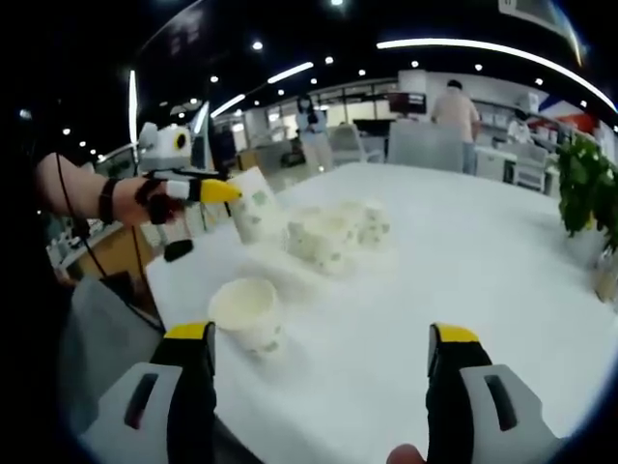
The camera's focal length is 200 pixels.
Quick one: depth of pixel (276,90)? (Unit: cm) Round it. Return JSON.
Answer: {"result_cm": 497}
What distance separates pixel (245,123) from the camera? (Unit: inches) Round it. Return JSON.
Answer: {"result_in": 205}
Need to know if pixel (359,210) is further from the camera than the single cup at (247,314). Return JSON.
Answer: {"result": true}
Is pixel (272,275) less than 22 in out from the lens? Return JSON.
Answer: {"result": true}
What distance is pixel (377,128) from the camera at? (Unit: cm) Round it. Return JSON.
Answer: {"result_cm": 453}
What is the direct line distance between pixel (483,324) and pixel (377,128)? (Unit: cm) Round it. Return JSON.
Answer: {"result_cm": 532}
